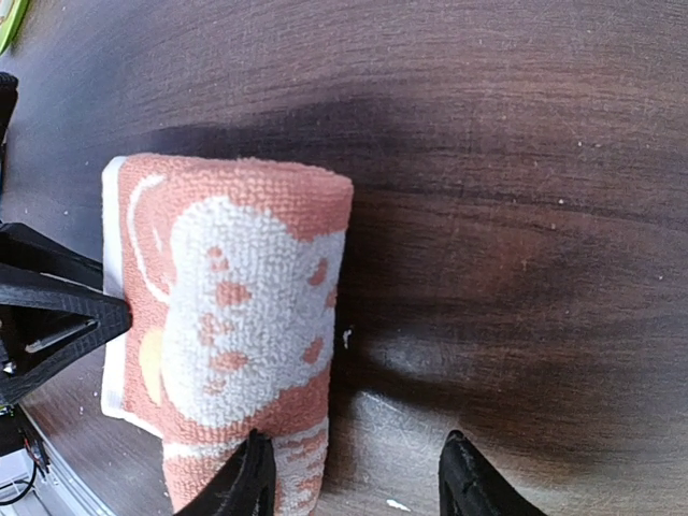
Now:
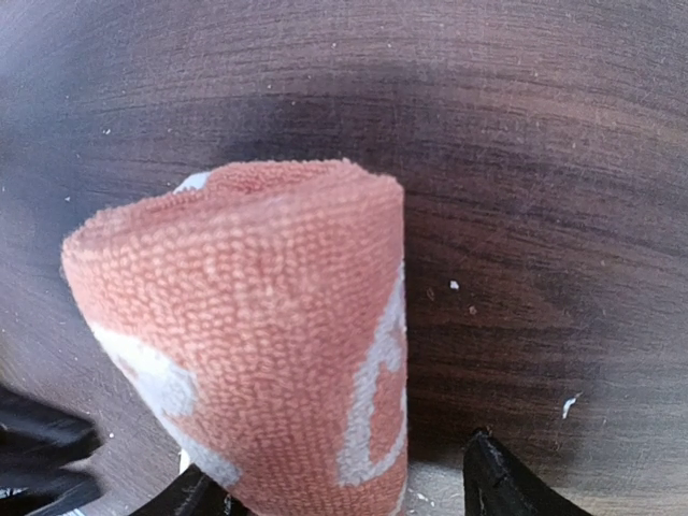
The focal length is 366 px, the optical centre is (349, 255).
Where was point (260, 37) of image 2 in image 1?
[157, 90]
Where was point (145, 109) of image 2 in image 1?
[105, 145]
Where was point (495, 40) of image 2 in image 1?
[271, 61]
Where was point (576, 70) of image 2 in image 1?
[323, 64]
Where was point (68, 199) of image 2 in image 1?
[66, 212]
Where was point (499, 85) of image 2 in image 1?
[271, 93]
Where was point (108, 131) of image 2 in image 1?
[86, 162]
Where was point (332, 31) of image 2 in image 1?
[190, 80]
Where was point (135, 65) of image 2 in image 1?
[100, 114]
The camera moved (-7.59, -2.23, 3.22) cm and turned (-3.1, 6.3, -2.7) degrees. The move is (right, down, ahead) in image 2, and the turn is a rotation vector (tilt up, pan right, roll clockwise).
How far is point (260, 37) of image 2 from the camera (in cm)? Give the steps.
Same point in image 1: (157, 90)
Lens distortion: too large to triangulate
Depth by eye ≈ 10.0 cm
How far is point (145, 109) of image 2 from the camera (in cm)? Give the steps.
Same point in image 1: (105, 145)
Lens distortion: too large to triangulate
Depth by eye ≈ 12.0 cm
